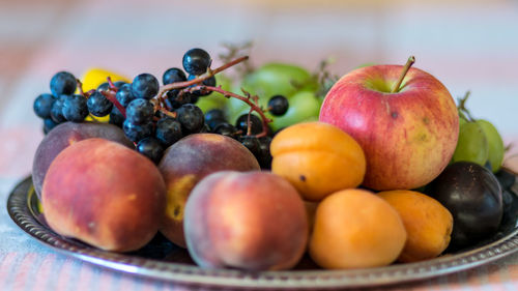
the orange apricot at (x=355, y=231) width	4.7 cm
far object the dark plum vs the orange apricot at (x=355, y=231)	the dark plum
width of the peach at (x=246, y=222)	6.1 cm
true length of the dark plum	4.8 cm
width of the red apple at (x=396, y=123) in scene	7.9 cm
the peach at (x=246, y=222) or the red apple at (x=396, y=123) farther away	the red apple
